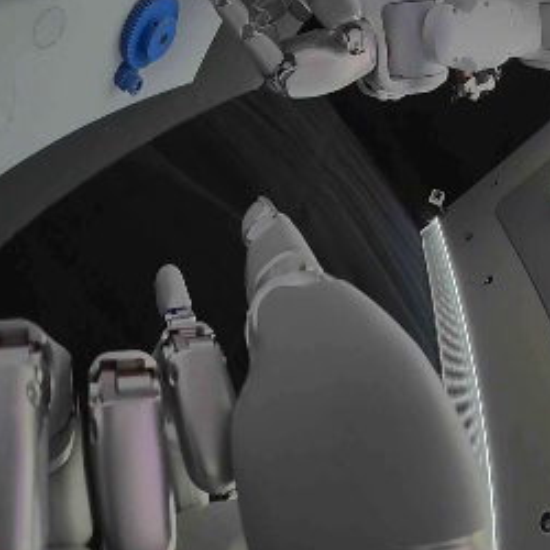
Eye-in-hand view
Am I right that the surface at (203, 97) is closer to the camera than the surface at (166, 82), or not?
no
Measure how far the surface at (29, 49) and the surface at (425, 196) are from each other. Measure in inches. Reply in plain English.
As the crow flies, the surface at (29, 49) to the surface at (425, 196) is 132.8 inches.
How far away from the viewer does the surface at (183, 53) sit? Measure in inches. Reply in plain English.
The z-distance from the camera to the surface at (183, 53) is 12.4 inches.
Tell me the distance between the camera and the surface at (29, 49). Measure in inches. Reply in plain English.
From the viewpoint of this photo, the surface at (29, 49) is 5.0 inches away.
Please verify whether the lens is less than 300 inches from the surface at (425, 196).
yes
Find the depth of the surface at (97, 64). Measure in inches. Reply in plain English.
The depth of the surface at (97, 64) is 7.7 inches.
